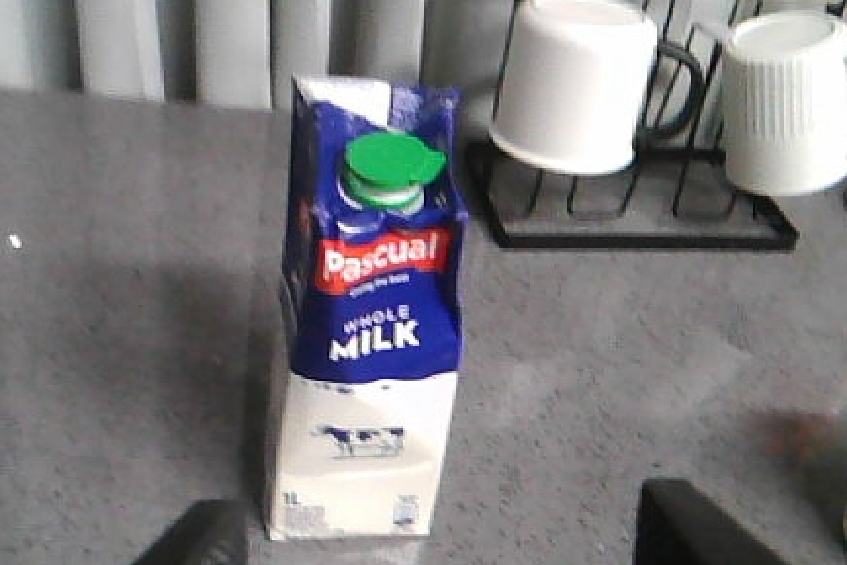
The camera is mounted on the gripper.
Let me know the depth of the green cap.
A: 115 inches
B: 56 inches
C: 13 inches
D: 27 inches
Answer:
C
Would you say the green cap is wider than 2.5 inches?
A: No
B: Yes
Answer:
A
